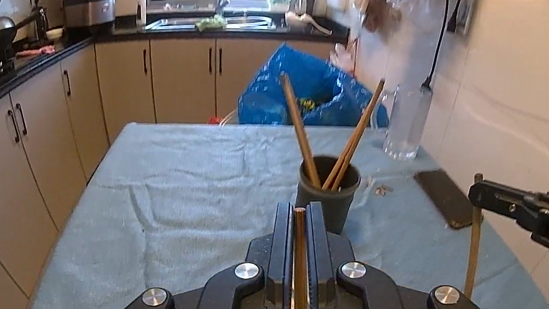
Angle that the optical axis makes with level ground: 32 deg
